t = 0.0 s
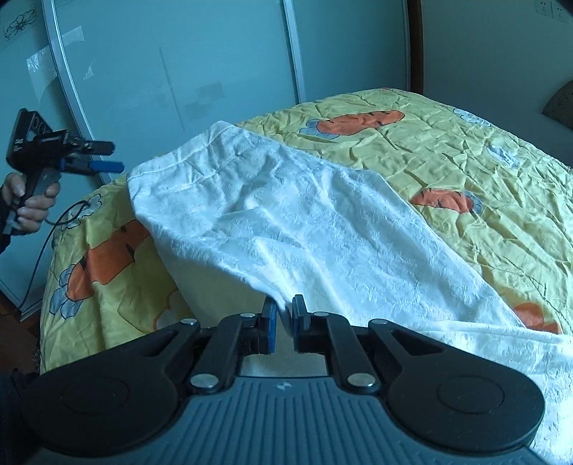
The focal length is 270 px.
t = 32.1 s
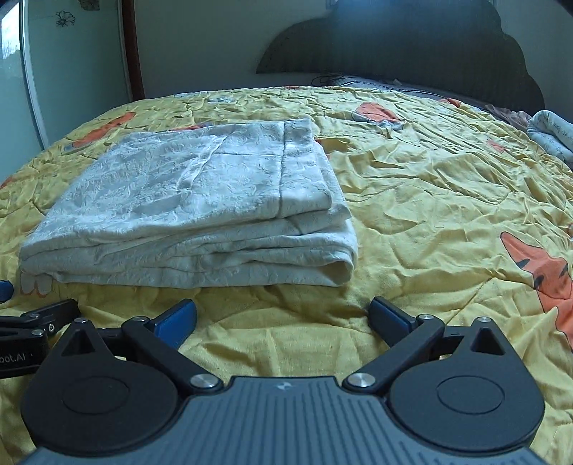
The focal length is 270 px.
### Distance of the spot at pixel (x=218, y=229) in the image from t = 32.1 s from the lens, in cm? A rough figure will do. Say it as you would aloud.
Sixteen centimetres.

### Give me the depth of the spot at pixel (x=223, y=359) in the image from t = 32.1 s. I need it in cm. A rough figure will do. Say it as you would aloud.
Twelve centimetres.

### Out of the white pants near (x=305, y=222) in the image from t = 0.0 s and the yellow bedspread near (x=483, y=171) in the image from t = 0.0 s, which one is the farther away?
The yellow bedspread.

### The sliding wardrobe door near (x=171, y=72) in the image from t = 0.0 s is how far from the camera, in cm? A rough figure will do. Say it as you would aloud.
Sixty-three centimetres.

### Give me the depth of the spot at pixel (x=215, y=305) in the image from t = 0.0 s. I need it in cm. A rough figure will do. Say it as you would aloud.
Sixteen centimetres.

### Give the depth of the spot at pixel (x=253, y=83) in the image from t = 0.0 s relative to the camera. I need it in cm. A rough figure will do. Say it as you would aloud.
Seventy-nine centimetres.

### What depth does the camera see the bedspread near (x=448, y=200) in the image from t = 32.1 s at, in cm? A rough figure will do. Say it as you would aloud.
Twenty-two centimetres.

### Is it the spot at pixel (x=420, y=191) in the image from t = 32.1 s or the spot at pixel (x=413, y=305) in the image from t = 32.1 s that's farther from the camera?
The spot at pixel (x=420, y=191) in the image from t = 32.1 s.

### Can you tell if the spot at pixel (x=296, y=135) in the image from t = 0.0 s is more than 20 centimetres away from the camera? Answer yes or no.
Yes.

